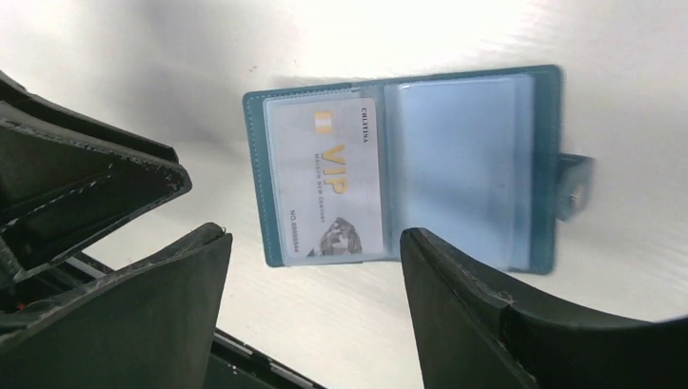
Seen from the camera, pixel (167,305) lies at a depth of 9.0 cm.
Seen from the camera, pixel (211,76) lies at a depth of 24.9 cm.
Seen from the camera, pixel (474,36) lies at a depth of 19.9 cm.
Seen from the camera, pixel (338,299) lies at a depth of 26.6 cm.
